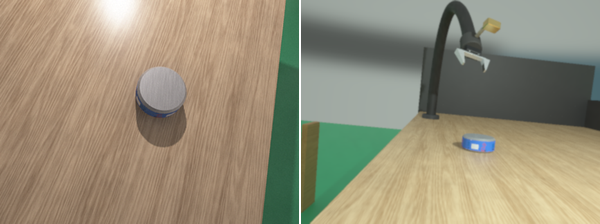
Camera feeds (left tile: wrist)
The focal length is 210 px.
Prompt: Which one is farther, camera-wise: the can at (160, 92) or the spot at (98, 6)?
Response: When the can at (160, 92) and the spot at (98, 6) are compared by camera distance, the farther is the spot at (98, 6).

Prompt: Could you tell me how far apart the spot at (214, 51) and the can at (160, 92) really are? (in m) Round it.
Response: Between the spot at (214, 51) and the can at (160, 92), the distance is 0.17 metres.

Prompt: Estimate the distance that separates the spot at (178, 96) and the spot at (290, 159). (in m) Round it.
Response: The distance of the spot at (178, 96) from the spot at (290, 159) is about 1.11 metres.

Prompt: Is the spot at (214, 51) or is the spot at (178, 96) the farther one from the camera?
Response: Of the spot at (214, 51) and the spot at (178, 96), the more distant from the viewpoint is the spot at (214, 51).

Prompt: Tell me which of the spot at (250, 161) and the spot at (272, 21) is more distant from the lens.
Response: In terms of distance to the camera, between the spot at (250, 161) and the spot at (272, 21) the larger belongs to the spot at (272, 21).

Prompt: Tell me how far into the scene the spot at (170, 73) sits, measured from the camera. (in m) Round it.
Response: In this image, the depth of the spot at (170, 73) is roughly 0.36 metres.

